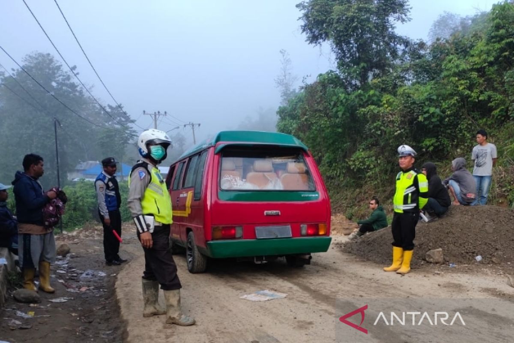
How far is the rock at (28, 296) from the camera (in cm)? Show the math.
Edge pixels: (12, 293), (40, 298)
True size ≈ 34.2 cm
Size in the image = √((40 - 12)² + (298 - 293)²) = 28 px
Focal length ≈ 390 px
Distance = focal length · true size / size in the image = 390 · 34.2 / 28 = 476.4 cm
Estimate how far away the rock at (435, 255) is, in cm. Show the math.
Edge pixels: (424, 257), (444, 257)
True size ≈ 31.0 cm
Size in the image = 444 - 424 = 20 px
Distance = focal length · true size / size in the image = 390 · 31.0 / 20 = 604.5 cm
